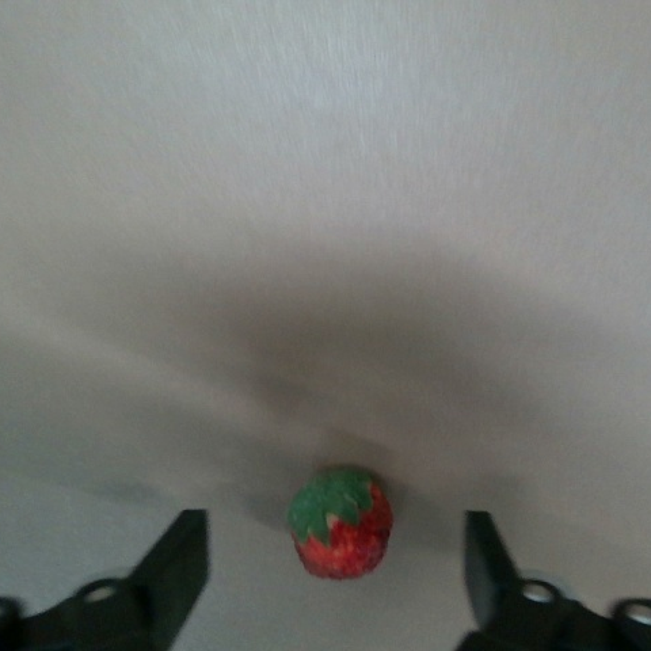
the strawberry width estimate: 3.0 cm
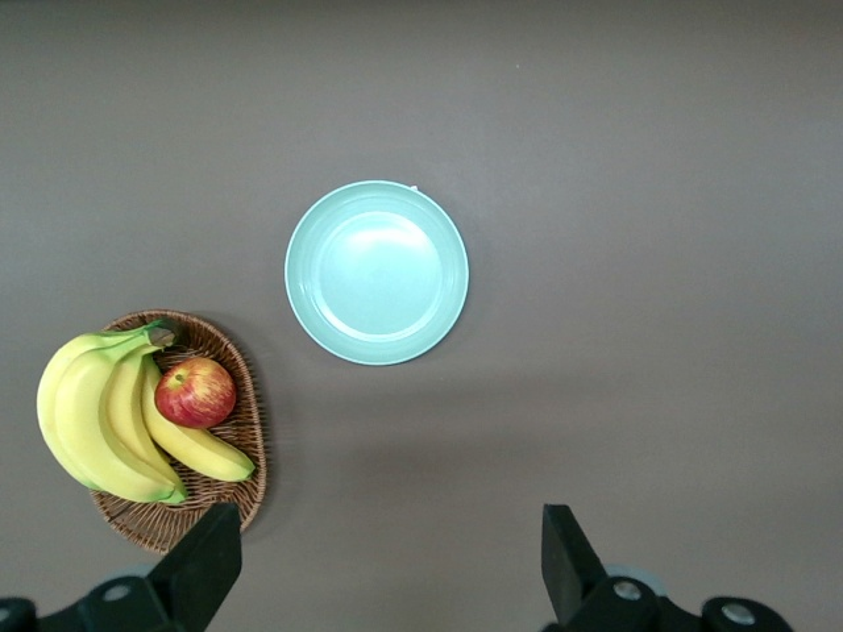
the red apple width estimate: 7.9 cm
